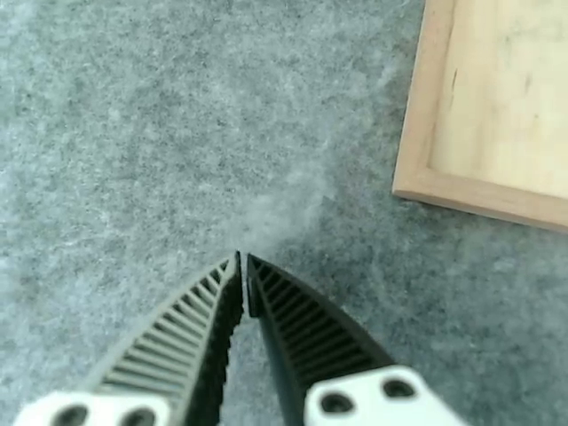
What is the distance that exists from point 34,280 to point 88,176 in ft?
0.145

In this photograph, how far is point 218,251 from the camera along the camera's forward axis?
153 millimetres

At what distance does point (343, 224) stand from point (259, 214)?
33 mm

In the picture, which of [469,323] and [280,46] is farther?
[280,46]

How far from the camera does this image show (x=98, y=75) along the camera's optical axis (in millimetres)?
171

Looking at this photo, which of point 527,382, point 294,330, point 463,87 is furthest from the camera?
point 463,87

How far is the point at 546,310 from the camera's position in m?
0.146

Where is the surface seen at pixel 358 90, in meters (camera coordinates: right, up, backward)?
(0.032, 0.052, -0.167)

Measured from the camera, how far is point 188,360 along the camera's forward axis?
0.279ft

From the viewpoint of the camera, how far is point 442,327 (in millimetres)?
145

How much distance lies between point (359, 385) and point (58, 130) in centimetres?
15.6

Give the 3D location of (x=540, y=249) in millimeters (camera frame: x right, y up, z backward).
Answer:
(97, -13, -150)

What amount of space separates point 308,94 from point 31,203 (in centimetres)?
12.0

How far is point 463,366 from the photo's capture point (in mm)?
142

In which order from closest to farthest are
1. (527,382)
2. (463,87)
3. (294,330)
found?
(294,330)
(527,382)
(463,87)

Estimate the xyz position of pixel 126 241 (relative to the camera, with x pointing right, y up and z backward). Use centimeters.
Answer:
(-6.0, -1.1, -15.5)

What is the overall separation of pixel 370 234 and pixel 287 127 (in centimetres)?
5.5

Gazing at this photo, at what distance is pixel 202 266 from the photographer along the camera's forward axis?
0.499ft

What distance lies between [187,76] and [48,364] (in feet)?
0.405

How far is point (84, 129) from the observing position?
16.6cm

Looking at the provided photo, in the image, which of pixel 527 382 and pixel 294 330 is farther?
pixel 527 382

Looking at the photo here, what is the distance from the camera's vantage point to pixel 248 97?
16.7cm
